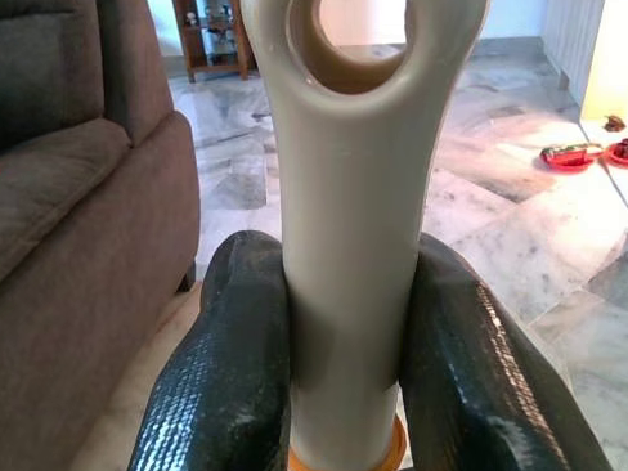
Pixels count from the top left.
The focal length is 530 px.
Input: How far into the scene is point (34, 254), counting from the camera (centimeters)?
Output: 74.7 cm.
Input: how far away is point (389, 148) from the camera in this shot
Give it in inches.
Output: 2.5 in.
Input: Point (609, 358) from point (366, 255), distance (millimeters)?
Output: 1128 mm.
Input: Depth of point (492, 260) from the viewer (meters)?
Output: 1.286 m.
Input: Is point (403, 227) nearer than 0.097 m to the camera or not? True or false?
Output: True.
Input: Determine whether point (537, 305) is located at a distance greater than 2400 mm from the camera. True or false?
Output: False.
